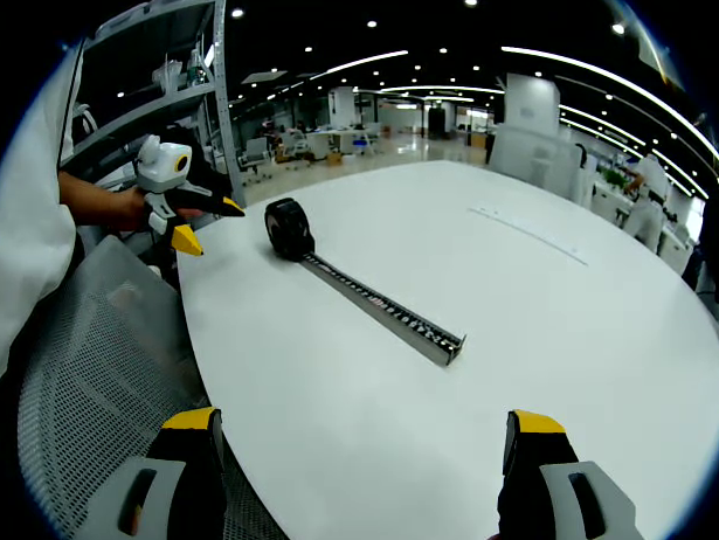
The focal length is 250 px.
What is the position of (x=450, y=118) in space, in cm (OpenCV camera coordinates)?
(224.8, -387.5, 510.9)

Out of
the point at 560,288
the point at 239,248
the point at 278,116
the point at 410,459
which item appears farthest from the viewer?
the point at 278,116

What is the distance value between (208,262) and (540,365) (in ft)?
1.666

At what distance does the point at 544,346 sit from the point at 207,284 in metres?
0.450

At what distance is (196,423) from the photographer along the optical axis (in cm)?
7.7

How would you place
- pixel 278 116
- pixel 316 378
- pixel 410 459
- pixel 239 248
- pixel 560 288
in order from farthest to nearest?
1. pixel 278 116
2. pixel 239 248
3. pixel 560 288
4. pixel 316 378
5. pixel 410 459

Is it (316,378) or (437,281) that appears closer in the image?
(316,378)

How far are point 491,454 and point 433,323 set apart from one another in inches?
5.52

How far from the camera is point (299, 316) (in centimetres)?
25.7

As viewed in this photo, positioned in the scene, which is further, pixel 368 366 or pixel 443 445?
pixel 368 366

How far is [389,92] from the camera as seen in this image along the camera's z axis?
5.146 meters

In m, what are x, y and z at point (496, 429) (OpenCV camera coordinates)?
(0.104, 0.119, 0.137)

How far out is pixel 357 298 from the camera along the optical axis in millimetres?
275

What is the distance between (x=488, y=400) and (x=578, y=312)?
0.188 metres

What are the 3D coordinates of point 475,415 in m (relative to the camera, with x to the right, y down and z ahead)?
(0.089, 0.110, 0.151)

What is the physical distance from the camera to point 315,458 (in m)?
0.135

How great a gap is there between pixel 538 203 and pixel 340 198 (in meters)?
0.526

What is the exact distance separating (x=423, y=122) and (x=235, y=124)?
4.587 metres

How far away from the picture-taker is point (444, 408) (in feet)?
0.525

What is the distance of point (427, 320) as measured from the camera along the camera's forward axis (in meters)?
0.230

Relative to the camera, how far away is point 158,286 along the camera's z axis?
0.935 feet

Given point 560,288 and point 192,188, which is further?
point 192,188

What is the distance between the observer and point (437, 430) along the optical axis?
0.146 m
